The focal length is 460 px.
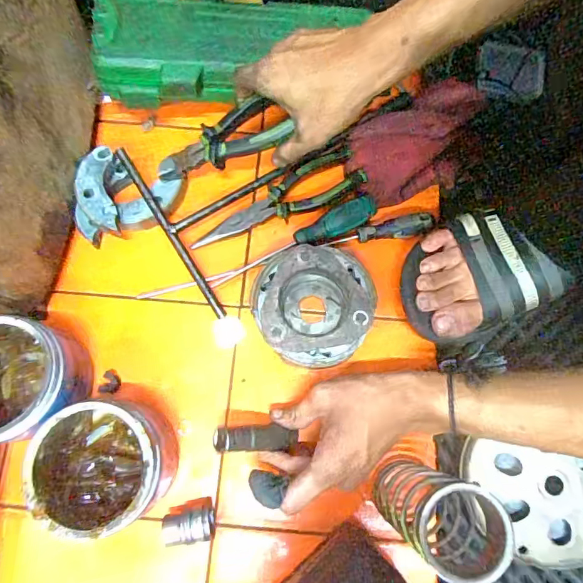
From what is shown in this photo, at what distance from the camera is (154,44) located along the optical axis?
0.438 meters

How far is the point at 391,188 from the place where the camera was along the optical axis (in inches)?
18.58

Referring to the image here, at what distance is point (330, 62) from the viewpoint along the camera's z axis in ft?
1.204

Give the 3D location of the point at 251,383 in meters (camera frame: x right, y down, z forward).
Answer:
(-0.039, 0.089, 0.446)

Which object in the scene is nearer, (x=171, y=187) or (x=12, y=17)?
(x=12, y=17)

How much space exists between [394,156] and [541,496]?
1.087ft

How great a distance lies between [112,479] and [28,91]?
0.336 metres

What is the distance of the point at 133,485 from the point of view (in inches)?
15.75

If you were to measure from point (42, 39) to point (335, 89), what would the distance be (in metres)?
0.263

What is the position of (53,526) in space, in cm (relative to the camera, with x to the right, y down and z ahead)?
(-17.5, 17.3, 33.8)

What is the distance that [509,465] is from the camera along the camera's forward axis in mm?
383

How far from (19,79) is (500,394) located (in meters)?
0.446

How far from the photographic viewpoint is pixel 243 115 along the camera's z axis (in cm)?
43.7

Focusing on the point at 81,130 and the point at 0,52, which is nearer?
the point at 0,52

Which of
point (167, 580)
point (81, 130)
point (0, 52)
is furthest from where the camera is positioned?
point (81, 130)

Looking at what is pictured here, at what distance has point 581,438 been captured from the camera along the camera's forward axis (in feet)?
0.989

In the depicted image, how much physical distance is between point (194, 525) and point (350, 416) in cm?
16.7

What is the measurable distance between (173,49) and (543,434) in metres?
0.454

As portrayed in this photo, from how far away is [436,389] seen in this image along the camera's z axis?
1.164 ft

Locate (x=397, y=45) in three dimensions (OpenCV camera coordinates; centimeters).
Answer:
(8.0, -18.6, 34.7)

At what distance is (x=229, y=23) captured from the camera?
1.514 ft

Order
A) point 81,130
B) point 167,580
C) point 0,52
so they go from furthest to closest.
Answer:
point 81,130, point 167,580, point 0,52

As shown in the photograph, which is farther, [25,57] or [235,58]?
[235,58]
